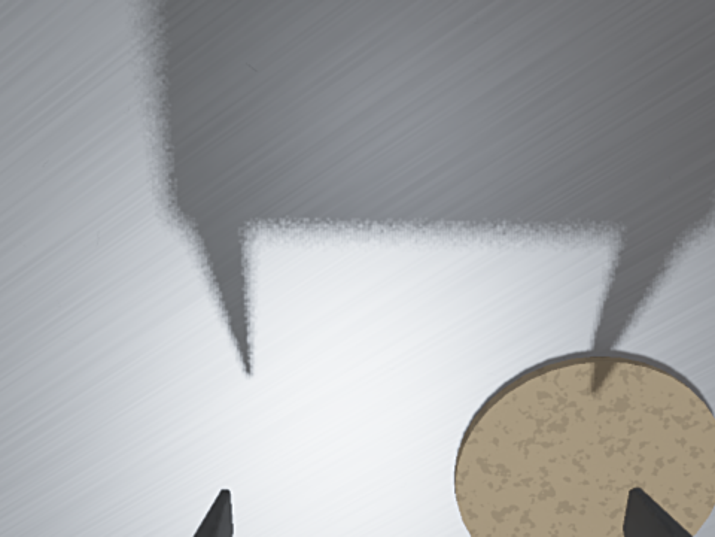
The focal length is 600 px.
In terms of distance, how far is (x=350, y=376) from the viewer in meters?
0.198

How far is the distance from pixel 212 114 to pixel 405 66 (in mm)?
57

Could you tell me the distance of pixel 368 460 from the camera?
0.682ft

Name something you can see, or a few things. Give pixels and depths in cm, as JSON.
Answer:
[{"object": "coaster", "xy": [587, 452], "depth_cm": 20.3}]

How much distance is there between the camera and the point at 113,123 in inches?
6.75

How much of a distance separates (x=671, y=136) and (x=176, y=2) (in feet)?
0.471

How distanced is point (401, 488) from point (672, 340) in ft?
0.335

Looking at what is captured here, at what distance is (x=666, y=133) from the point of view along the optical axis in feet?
0.573

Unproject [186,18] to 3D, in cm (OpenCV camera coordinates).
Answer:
(-4.7, -6.8, 16.3)

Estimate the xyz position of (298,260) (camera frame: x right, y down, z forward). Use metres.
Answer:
(-0.018, -0.002, 0.185)

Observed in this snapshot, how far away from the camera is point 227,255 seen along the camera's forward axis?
18.4cm

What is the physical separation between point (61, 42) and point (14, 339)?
3.75 inches

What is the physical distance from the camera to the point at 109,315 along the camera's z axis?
0.623 ft

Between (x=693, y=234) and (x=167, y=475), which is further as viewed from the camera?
(x=167, y=475)

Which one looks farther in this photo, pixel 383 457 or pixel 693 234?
pixel 383 457

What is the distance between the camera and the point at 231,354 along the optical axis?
7.67 inches

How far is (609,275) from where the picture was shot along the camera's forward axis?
0.616ft
